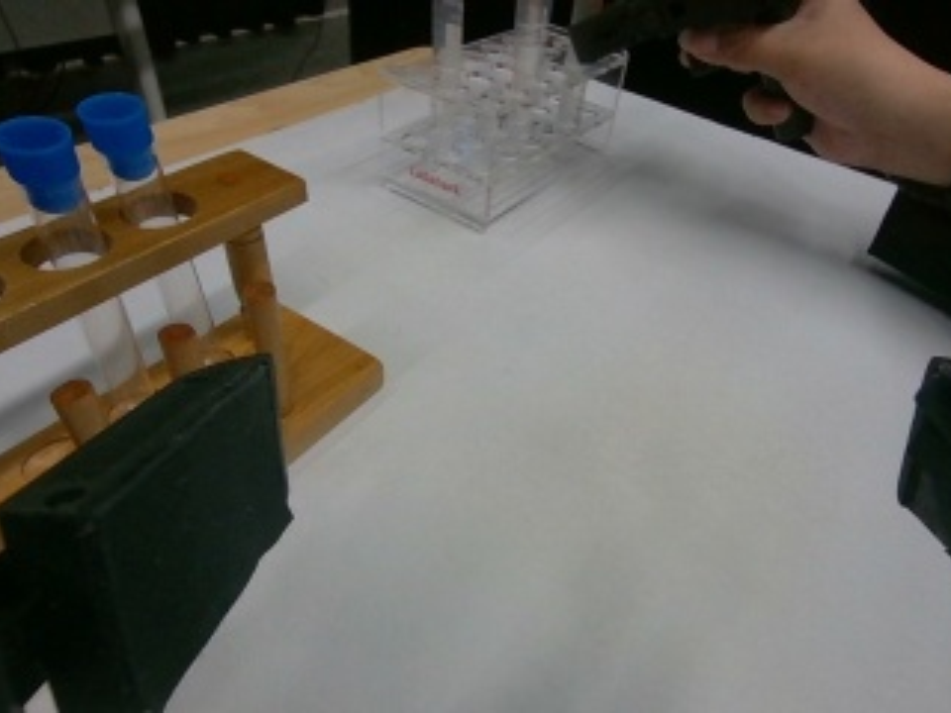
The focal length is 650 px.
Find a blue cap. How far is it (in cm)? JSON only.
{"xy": [114, 111], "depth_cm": 17.9}
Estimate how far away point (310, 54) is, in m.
2.198
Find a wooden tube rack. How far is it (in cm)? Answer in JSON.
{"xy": [233, 191], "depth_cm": 21.8}
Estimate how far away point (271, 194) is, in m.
0.221
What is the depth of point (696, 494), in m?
0.256
